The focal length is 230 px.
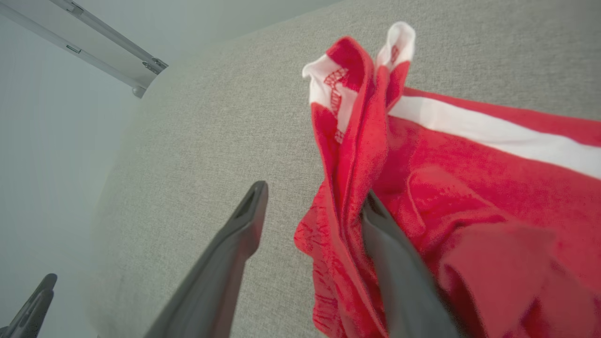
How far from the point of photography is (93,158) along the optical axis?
0.765m

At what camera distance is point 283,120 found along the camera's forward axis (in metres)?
0.220

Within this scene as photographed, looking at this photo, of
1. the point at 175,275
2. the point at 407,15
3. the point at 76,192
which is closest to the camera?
the point at 407,15

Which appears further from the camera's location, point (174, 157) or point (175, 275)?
point (174, 157)

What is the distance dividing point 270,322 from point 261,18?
2.268ft

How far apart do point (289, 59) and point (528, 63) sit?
0.200 meters

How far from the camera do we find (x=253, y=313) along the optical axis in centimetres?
17.7

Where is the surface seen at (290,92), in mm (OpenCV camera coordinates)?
(-8, -77, 229)

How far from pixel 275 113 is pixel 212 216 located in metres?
0.120

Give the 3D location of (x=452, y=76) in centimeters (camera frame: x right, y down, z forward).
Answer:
(10.6, -6.4, 15.4)

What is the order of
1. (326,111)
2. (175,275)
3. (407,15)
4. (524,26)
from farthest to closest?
(175,275) → (407,15) → (524,26) → (326,111)

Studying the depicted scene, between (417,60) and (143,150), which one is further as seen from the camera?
(143,150)

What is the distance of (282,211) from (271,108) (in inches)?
4.25

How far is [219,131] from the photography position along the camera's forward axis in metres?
0.267

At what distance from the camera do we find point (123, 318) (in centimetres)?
27.8

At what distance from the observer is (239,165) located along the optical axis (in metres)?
0.231

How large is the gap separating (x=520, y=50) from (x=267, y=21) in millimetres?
613

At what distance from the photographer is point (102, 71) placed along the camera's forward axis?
77.9cm

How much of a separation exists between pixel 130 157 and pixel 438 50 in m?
0.457

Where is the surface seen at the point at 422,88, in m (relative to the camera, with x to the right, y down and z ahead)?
(0.089, -0.058, 0.162)

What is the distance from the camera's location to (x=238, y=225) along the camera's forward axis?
77 millimetres

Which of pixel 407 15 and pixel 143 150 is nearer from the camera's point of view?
pixel 407 15

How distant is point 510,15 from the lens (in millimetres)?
152
